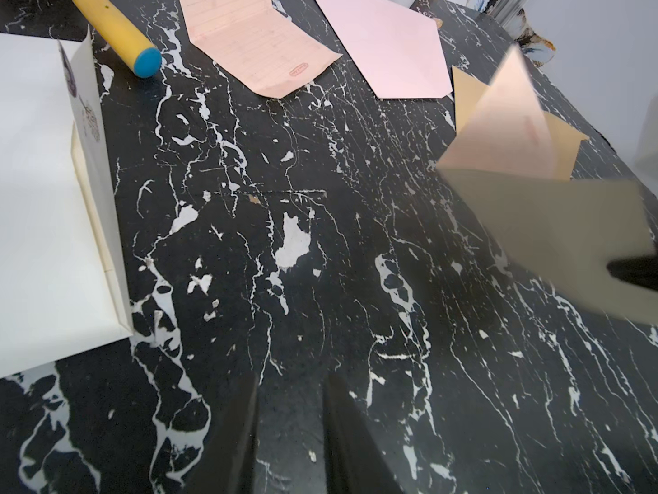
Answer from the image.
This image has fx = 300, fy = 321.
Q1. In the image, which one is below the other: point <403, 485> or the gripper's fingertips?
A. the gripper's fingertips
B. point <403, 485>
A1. B

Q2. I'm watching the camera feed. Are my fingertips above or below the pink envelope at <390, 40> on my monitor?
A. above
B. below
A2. B

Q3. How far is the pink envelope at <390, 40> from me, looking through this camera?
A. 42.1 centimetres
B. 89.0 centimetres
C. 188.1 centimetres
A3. A

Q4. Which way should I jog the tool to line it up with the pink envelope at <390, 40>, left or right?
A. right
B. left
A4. A

